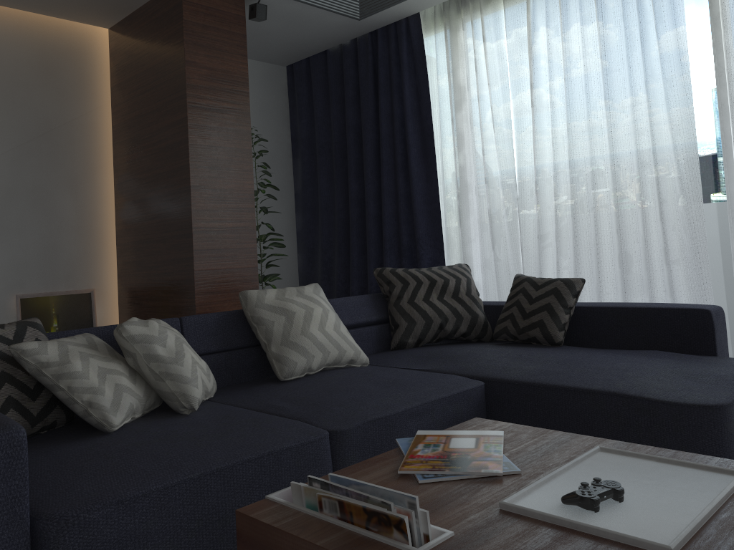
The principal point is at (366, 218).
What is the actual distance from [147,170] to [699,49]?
3377 millimetres

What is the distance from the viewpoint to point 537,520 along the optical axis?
3.59 feet

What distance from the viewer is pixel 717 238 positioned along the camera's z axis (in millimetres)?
3399

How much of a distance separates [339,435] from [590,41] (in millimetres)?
2923

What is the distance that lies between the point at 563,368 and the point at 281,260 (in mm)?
3347

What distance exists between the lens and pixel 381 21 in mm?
4732

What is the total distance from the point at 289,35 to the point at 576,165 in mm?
2417

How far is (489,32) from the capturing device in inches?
169

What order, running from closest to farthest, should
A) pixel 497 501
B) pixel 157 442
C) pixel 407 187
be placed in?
1. pixel 497 501
2. pixel 157 442
3. pixel 407 187

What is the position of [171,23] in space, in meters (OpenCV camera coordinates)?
(-1.21, -1.21, 3.91)

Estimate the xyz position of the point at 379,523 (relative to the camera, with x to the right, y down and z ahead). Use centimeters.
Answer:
(2, 52, 107)

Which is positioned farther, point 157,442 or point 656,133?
point 656,133

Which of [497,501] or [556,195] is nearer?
[497,501]

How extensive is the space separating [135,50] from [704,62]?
11.5ft

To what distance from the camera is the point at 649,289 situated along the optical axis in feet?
11.6

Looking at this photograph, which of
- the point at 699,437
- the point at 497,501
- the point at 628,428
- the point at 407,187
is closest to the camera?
the point at 497,501

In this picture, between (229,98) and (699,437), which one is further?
(229,98)

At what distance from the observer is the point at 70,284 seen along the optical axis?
434cm

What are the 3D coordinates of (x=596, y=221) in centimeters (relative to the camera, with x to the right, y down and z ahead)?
(136, 2, 375)

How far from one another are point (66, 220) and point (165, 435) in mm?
2970

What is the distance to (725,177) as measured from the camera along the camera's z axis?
3.35 m

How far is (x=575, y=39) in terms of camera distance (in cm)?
387

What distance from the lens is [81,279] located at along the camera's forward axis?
4391mm
